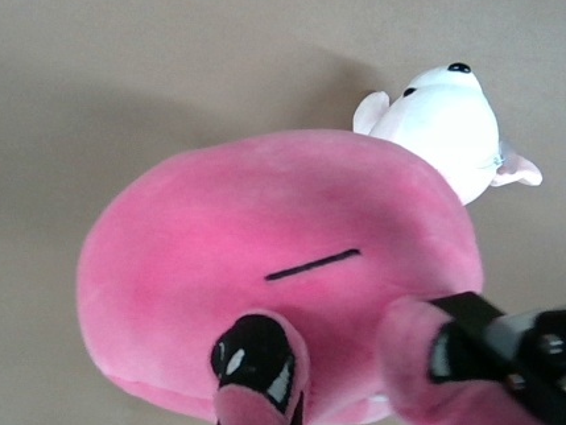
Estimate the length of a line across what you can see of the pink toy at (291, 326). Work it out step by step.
Real span ~ 14.4 cm
Edge pixels: (118, 384), (480, 263)
Span in the image = sqrt((480 - 118)**2 + (384 - 263)**2) = 382 px
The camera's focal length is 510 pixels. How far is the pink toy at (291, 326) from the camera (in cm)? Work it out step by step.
Distance from the camera = focal length * real span / span in the image = 510 * 14.4 / 382 = 19.2 cm
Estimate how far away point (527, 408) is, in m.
0.155
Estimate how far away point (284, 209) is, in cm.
18.1
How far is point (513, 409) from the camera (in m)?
0.156
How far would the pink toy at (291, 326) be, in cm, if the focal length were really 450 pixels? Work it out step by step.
Distance from the camera = focal length * real span / span in the image = 450 * 14.4 / 382 = 17.0 cm
